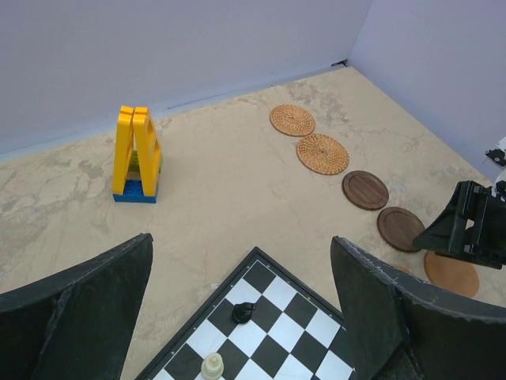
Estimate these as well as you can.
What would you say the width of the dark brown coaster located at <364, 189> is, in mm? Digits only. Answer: 89
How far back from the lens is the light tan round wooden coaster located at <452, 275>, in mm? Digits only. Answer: 498
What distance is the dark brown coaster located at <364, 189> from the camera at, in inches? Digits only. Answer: 22.8
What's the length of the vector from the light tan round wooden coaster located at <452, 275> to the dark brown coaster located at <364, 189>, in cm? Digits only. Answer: 19.9
